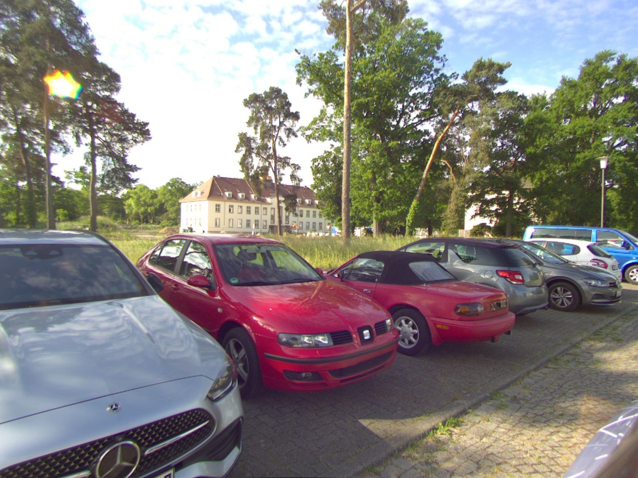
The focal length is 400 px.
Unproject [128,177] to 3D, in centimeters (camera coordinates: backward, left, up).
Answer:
(-4293, 2134, 657)

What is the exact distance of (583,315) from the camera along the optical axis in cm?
812

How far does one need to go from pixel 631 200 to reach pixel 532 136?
50.1 feet

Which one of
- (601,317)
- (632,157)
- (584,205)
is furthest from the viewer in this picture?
(632,157)

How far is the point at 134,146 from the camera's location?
4437 cm

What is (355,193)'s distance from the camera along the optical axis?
4863cm

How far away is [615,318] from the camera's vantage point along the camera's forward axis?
7938 mm

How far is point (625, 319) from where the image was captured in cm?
813

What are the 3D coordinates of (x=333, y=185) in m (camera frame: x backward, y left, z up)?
(-72.22, -2.48, 9.35)

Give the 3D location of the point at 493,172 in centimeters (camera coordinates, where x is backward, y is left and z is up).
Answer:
(-5323, -2265, 838)

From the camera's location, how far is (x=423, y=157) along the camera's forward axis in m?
48.3

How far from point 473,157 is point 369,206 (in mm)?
12454

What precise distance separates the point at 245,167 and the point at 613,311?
165 feet

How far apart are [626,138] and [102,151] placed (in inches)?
2695

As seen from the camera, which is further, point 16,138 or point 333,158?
point 333,158

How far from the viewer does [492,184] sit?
50.4 metres

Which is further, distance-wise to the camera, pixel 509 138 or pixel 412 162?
pixel 509 138

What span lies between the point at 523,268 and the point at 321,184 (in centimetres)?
7008

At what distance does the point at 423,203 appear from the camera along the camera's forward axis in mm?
46972

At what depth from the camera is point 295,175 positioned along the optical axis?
57.8 metres

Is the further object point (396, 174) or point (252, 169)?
point (252, 169)

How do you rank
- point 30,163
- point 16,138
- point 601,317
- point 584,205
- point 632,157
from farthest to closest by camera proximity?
point 632,157 → point 584,205 → point 30,163 → point 16,138 → point 601,317

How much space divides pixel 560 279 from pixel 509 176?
43460 millimetres
